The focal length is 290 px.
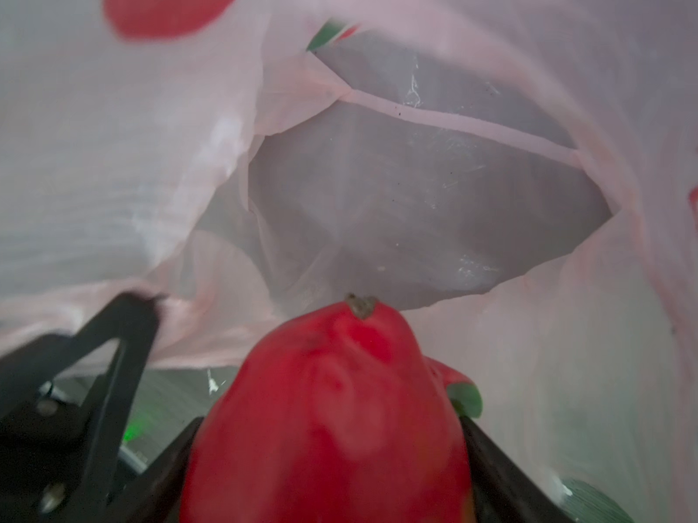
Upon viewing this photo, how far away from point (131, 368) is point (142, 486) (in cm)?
5.0

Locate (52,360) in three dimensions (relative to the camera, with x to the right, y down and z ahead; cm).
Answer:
(-8.9, 2.8, 8.3)

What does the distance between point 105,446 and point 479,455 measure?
4.77 inches

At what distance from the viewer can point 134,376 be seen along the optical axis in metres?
0.102

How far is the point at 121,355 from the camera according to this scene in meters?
0.097

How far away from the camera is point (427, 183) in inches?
8.63

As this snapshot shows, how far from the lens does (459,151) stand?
8.35 inches

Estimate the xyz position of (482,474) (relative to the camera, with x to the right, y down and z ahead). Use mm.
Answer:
(33, 50, 75)

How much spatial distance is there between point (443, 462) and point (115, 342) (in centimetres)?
10.6

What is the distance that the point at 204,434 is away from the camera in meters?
0.068

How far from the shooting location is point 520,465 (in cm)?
21.4

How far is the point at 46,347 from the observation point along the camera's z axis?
82mm

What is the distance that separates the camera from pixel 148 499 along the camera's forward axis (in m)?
0.061

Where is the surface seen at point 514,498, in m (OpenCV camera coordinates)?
(0.035, 0.047, 0.064)

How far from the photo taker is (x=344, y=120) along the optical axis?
228 mm
